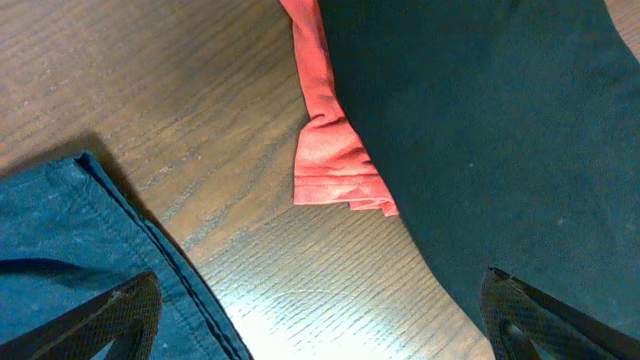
Q1. Distance between end-effector fingertips and the black garment at pixel (487, 85)?
A1. My estimate: 21.9 cm.

